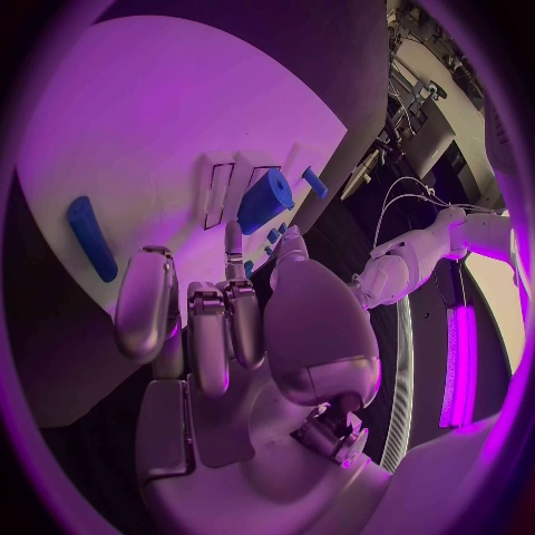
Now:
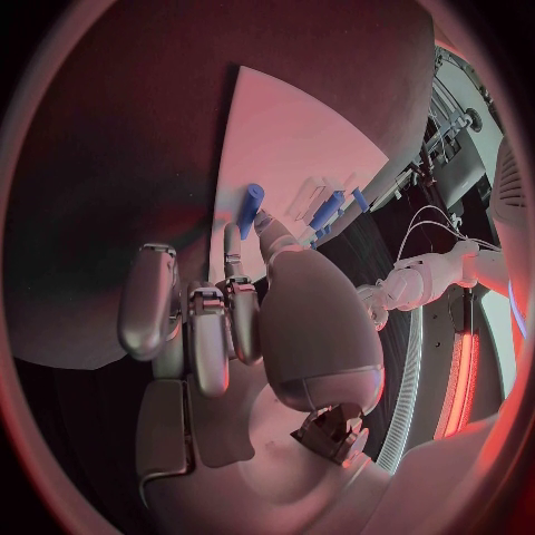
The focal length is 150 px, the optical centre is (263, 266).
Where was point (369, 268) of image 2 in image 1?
[348, 257]
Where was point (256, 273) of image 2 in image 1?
hidden
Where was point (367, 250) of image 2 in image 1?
[343, 239]
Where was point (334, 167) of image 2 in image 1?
[251, 133]
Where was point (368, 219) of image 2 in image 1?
[340, 208]
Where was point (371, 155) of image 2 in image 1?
[318, 114]
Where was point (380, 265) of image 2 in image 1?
[359, 252]
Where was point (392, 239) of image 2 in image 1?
[367, 223]
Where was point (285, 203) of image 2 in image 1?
[178, 208]
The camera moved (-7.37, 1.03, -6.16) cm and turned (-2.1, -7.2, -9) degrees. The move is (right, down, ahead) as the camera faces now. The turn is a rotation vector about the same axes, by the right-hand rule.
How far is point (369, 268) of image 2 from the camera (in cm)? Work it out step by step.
Same point in image 1: (348, 257)
Lens distortion: too large to triangulate
Depth ≈ 164.4 cm
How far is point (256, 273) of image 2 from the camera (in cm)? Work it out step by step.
Same point in image 1: hidden, so can't triangulate
Depth ≈ 34.8 cm
